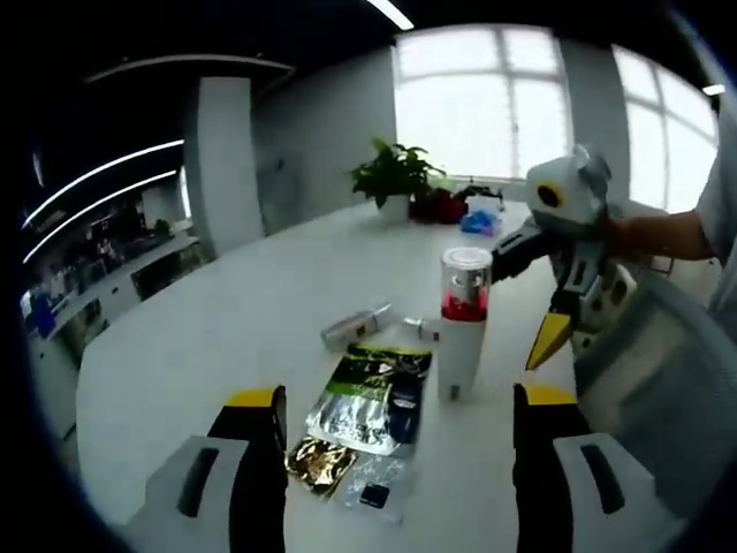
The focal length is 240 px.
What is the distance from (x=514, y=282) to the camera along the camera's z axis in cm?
47.7

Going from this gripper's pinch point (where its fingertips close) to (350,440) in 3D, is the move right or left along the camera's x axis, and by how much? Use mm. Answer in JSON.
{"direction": "left", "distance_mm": 40}

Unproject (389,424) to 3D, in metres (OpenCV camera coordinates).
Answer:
(-0.004, 0.143, 0.221)

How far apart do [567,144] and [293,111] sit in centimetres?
306.2

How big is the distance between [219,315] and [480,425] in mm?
535

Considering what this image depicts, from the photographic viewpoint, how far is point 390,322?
0.392 metres

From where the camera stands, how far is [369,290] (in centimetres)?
49.3

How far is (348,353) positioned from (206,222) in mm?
2596

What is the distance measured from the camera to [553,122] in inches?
56.54

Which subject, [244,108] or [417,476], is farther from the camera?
[244,108]

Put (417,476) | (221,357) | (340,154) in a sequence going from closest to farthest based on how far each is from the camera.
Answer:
(417,476) < (221,357) < (340,154)

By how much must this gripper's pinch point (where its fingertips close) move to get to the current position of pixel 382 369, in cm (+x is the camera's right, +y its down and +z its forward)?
(-1.1, 5.6, 17.0)

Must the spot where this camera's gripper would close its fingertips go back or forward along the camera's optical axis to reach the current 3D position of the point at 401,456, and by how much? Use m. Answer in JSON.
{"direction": "forward", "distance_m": 0.063}

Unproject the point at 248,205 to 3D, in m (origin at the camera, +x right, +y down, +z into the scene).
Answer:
(-1.674, -0.906, 2.343)

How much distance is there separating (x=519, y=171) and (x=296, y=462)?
7.798 ft

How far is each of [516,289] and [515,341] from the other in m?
0.167

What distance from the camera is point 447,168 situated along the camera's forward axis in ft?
6.860

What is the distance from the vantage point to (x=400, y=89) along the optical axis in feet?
6.092

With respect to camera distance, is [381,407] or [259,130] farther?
[259,130]

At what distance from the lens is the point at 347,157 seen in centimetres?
236.2

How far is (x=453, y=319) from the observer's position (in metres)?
0.187

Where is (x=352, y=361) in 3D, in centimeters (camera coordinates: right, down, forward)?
(-5.4, 10.2, 31.1)

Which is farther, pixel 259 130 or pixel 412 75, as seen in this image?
pixel 259 130

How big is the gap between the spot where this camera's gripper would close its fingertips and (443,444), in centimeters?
13.8

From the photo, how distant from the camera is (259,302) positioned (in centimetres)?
48.0

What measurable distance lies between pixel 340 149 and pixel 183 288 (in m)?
2.305

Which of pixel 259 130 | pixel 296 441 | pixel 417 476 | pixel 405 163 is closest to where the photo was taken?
pixel 417 476
